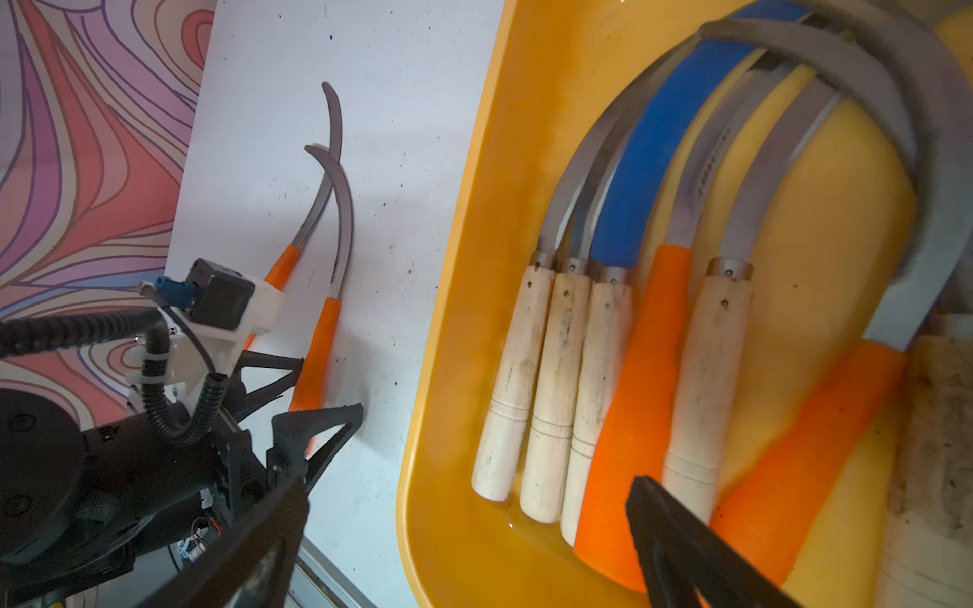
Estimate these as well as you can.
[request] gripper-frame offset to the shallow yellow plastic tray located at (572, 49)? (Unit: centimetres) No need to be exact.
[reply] right 6 cm, up 13 cm, forward 19 cm
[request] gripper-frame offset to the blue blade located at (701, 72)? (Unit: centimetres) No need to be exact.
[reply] right 12 cm, up 11 cm, forward 15 cm
